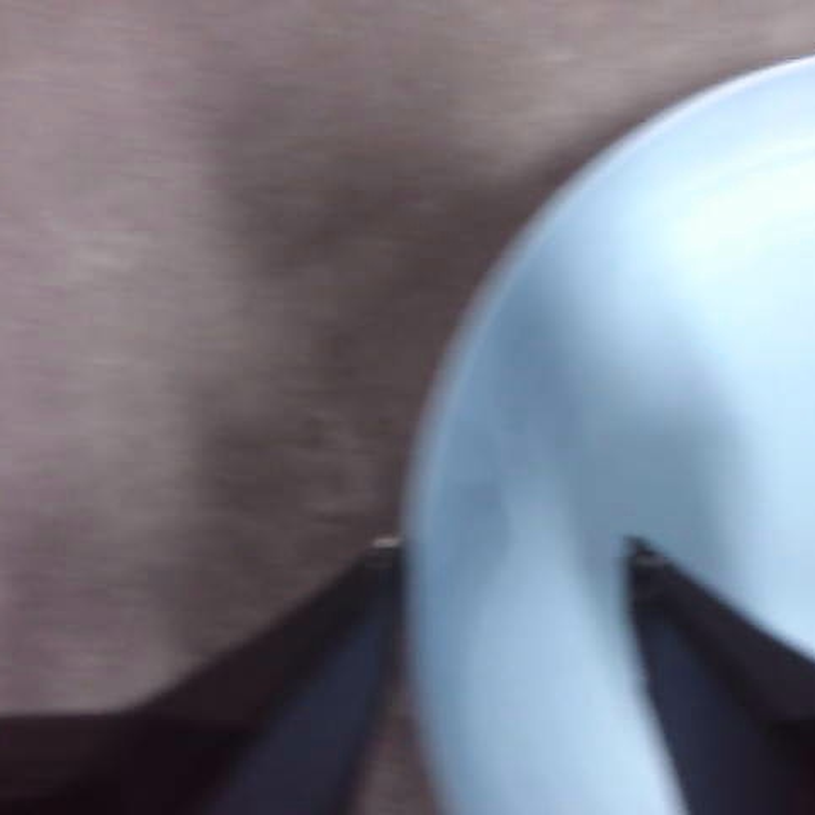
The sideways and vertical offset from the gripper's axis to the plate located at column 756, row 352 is 55 mm right and 21 mm up.
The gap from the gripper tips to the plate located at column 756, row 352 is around 88 mm.
